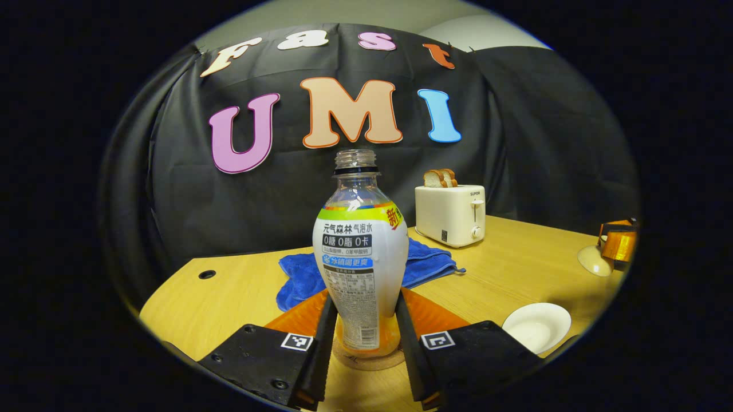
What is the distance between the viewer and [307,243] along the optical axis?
57.6cm

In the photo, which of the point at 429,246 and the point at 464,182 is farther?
the point at 464,182

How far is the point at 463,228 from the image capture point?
387mm

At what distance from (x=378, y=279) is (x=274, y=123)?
2.037ft

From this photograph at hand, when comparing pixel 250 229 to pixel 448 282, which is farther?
pixel 250 229

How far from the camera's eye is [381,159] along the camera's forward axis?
635mm

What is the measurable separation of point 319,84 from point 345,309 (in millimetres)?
728

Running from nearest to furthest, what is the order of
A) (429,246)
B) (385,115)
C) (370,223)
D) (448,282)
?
(370,223) < (448,282) < (429,246) < (385,115)

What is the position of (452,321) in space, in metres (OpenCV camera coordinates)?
(0.050, 0.074, 0.078)

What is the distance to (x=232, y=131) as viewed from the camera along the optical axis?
17.42 inches

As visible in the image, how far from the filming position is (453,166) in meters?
0.662

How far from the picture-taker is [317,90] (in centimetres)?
50.6

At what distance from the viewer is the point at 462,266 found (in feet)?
1.012

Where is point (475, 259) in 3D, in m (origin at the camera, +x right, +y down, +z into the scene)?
(0.231, 0.121, 0.325)

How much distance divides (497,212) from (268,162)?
40.80 inches

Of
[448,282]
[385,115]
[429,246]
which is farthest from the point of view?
[385,115]

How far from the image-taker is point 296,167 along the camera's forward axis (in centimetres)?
53.6

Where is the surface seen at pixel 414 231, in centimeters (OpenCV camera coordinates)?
(16.0, 8.4, 59.1)

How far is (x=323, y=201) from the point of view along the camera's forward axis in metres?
0.580

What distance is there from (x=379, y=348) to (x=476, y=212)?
0.400 m

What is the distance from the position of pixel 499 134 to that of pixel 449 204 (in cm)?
68.2

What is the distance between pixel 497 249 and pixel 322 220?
0.433 meters
